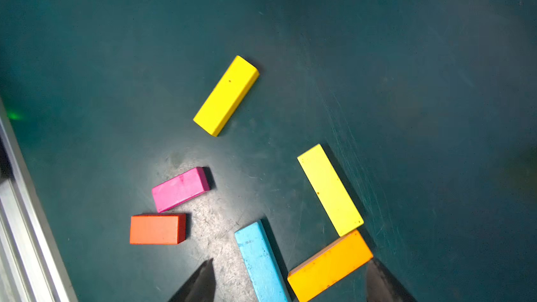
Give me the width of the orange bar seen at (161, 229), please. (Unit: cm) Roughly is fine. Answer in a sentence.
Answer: To grasp the orange bar seen at (161, 229), the gripper must open about 3 centimeters.
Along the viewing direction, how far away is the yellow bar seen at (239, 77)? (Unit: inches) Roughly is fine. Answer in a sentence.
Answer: The depth of the yellow bar seen at (239, 77) is 10 inches.
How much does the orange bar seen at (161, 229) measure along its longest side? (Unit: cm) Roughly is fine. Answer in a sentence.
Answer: At its longest, the orange bar seen at (161, 229) measures roughly 7 centimeters.
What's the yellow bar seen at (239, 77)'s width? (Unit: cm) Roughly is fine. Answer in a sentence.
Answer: The real-world width of the yellow bar seen at (239, 77) is close to 3 centimeters.
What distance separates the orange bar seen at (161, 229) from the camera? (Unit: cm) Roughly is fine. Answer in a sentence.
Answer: The distance between the lens and the orange bar seen at (161, 229) is 25 centimeters.
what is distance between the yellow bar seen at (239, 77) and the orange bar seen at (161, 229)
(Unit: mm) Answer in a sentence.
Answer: The yellow bar seen at (239, 77) and the orange bar seen at (161, 229) sit about 190 millimeters from each other.
